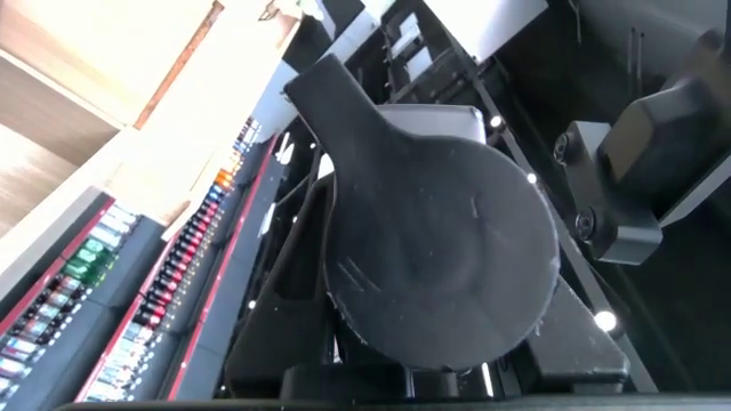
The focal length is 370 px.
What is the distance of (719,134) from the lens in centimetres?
17.7

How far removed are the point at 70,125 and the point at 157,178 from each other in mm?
193

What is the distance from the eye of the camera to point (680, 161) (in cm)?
18.7

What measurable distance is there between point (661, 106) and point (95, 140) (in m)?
0.917

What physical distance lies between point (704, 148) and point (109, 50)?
83.1 cm

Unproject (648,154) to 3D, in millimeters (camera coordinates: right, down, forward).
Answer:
(143, -23, 185)

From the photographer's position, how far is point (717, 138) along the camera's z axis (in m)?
0.178

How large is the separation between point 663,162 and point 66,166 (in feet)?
3.225

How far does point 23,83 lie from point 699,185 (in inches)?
38.14

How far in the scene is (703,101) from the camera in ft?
0.597

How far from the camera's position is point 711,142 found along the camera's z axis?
181mm

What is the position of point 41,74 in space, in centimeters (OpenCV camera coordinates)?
(-58.9, -23.0, 67.8)

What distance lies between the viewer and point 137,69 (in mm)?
691

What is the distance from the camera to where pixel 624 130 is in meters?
0.200

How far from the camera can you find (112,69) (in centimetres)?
69.0

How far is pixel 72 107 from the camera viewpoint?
72.3 centimetres

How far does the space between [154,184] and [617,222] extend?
0.935 m

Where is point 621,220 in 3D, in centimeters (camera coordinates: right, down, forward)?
(13.0, 1.0, 18.5)
